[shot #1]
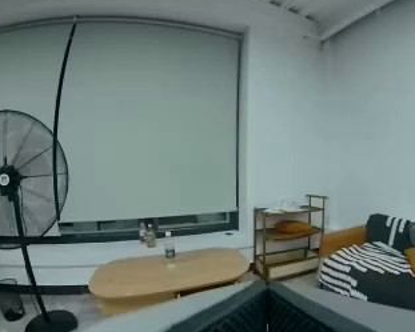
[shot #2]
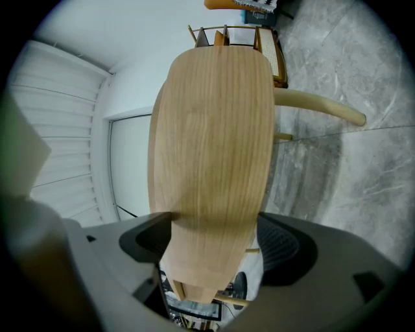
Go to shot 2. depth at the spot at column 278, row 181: 2.1 ft.
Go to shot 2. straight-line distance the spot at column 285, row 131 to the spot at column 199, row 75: 2.6 ft.
